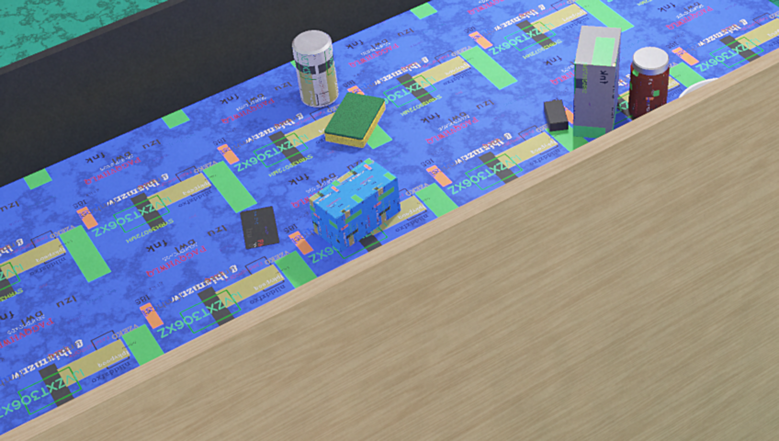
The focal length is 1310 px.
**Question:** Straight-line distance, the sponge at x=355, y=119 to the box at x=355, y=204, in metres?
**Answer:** Roughly 0.26 m in a straight line.

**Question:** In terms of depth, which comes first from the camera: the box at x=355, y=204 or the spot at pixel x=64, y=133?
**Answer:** That would be the box at x=355, y=204.

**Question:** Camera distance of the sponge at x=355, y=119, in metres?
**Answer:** 2.19 m from the camera.

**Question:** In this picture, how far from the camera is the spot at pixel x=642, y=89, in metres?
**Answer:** Approximately 2.12 m.

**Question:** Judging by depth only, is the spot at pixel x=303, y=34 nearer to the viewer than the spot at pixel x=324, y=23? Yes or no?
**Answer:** yes

